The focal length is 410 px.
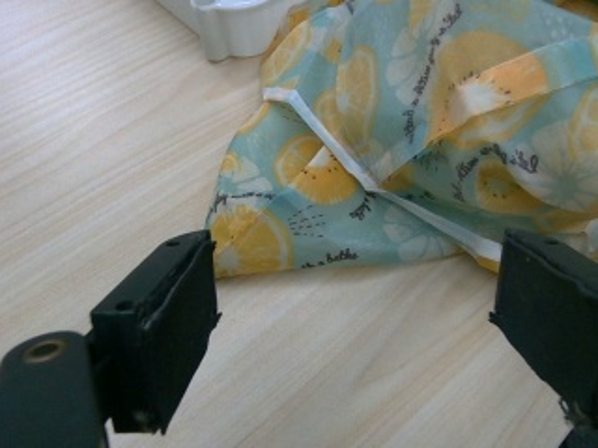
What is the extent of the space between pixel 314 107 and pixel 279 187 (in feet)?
0.149

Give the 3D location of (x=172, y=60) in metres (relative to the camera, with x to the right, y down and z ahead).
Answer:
(-0.079, -0.104, 0.262)

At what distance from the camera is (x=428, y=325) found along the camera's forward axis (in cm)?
17.2

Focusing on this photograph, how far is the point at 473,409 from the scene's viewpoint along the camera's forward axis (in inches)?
6.09

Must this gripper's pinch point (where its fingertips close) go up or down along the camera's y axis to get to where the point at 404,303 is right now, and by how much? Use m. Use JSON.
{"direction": "down", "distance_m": 0.028}

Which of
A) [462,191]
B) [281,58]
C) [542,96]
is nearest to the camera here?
[542,96]

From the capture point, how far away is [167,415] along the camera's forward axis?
0.076 m

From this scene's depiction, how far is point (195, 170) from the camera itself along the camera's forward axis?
0.714 feet

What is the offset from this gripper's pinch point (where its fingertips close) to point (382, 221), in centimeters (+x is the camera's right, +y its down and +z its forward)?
(2.1, -0.9, 6.8)

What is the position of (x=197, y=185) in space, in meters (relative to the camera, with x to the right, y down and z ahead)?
(-0.052, -0.020, 0.213)

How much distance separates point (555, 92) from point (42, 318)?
0.213 m

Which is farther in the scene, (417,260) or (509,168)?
(417,260)

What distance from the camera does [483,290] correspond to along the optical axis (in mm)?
179

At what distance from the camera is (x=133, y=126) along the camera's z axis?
23.5 cm

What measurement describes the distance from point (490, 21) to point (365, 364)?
0.133 m

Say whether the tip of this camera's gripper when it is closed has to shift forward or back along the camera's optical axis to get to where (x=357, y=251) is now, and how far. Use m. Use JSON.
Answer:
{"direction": "forward", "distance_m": 0.063}

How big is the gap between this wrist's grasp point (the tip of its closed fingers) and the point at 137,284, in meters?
0.059

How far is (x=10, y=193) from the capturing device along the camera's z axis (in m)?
0.214

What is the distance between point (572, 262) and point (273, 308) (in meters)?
0.125

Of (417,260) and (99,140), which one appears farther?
(99,140)

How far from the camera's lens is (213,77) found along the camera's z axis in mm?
254

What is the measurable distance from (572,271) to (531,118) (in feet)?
0.217

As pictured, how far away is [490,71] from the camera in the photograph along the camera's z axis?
0.121m

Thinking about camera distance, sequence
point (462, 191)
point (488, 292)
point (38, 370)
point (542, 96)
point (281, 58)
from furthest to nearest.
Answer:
point (281, 58)
point (488, 292)
point (462, 191)
point (542, 96)
point (38, 370)

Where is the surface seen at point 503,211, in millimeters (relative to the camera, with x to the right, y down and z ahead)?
(77, -5, 147)

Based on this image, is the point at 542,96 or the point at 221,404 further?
the point at 221,404

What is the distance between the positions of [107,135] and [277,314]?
0.143m
